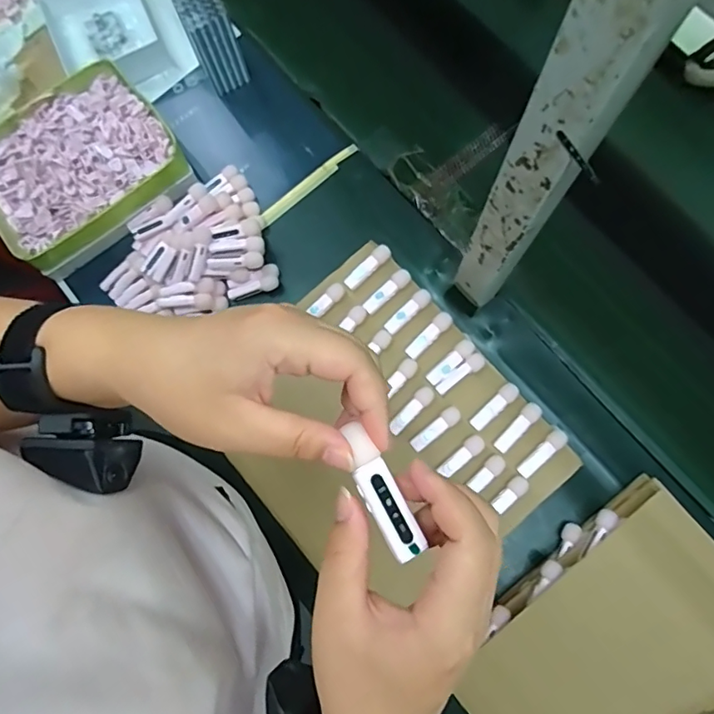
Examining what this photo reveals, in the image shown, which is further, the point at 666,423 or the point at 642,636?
the point at 666,423

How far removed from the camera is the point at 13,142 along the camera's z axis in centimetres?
64.8

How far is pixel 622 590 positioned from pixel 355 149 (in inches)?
25.02

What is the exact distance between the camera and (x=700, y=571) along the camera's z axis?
58.0 centimetres

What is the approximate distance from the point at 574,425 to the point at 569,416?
0.039ft

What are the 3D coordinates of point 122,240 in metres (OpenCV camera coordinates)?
(-0.299, -0.149, 0.660)

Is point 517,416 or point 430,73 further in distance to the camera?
point 430,73

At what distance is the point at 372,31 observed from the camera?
0.796 metres

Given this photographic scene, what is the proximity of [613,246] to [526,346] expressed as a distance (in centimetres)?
26.9

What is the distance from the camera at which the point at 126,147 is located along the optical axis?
2.068ft

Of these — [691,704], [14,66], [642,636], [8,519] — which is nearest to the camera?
[8,519]

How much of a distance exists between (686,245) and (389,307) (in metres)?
0.437

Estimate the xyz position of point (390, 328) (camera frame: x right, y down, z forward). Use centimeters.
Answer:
(3.9, -3.3, 59.4)

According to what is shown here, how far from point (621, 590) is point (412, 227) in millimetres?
507

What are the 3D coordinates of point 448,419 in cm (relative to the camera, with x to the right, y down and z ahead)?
(10.2, 7.0, 57.1)

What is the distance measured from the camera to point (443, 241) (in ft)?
2.130

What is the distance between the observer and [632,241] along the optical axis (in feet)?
2.401

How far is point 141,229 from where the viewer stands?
0.644 meters

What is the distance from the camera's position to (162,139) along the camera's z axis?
2.112 ft

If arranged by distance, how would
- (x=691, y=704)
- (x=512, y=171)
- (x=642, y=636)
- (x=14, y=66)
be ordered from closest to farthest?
(x=512, y=171), (x=691, y=704), (x=642, y=636), (x=14, y=66)

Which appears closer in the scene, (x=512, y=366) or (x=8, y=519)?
(x=8, y=519)

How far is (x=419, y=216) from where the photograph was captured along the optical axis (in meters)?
0.655

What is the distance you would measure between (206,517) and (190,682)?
124 mm
